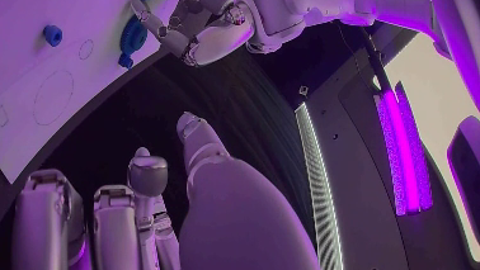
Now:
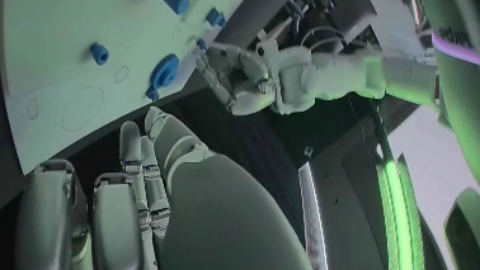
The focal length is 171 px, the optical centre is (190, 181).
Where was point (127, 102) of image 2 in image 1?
[100, 76]
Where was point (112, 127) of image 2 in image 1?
[91, 107]
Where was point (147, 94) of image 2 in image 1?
[120, 63]
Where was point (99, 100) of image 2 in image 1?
[69, 84]
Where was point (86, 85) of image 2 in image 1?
[51, 73]
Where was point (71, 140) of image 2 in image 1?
[50, 133]
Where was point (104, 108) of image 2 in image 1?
[77, 90]
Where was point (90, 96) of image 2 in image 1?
[58, 83]
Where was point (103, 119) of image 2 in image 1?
[78, 102]
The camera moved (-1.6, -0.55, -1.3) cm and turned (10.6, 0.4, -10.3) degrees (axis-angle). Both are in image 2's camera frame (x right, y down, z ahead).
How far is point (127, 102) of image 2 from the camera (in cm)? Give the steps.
In image 1: (100, 76)
Lens distortion: too large to triangulate
Depth by eye ~ 26.7 cm
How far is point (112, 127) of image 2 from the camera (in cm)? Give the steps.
In image 1: (91, 107)
Lens distortion: too large to triangulate
Depth by eye ~ 29.2 cm
